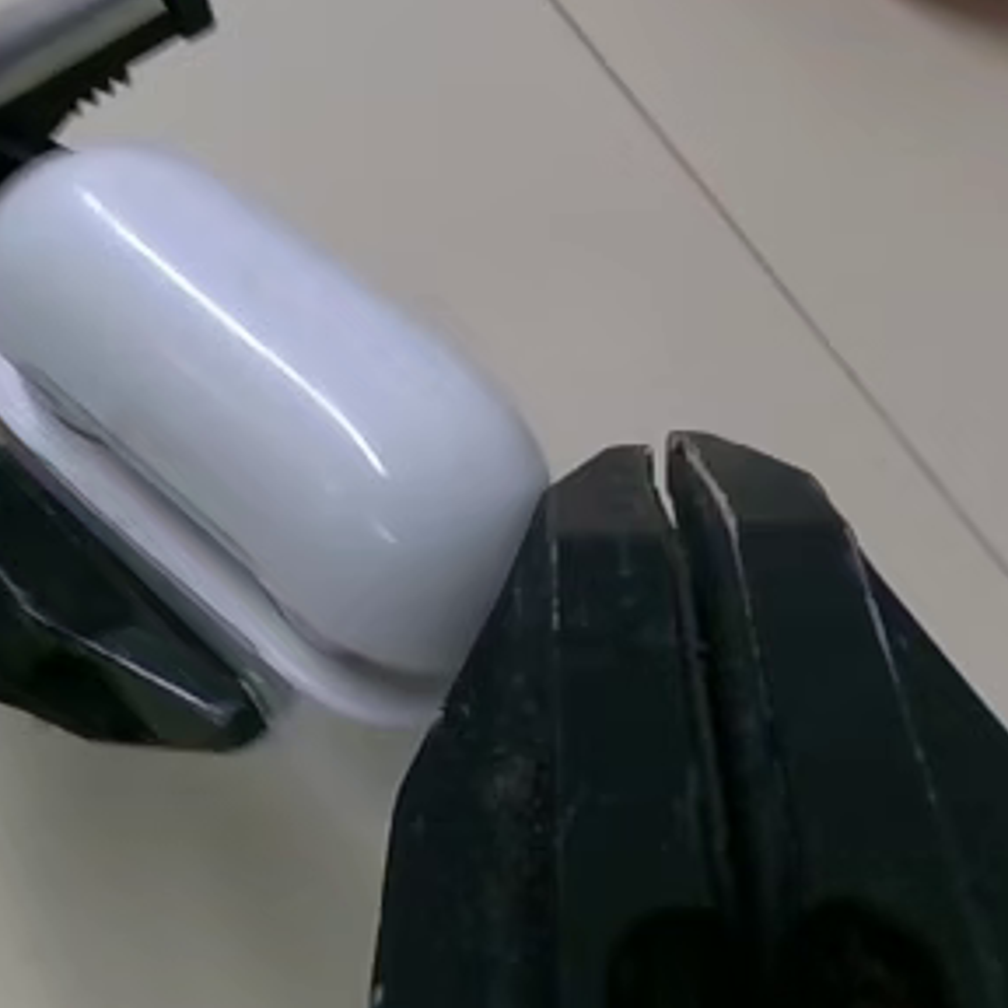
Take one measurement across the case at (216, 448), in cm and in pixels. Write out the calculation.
True span ≈ 2.6 cm
Edges: (133, 561), (346, 274)
Span in pixels = sqrt((346 - 133)^2 + (561 - 274)^2) = 357 px
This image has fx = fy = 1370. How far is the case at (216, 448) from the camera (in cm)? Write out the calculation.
Depth = focal length * true span / span in pixels = 1370 * 2.6 / 357 = 10.0 cm
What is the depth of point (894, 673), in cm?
6.9
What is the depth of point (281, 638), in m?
0.10
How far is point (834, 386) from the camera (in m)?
0.35
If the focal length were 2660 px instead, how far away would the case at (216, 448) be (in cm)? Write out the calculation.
Depth = focal length * true span / span in pixels = 2660 * 2.6 / 357 = 19.4 cm
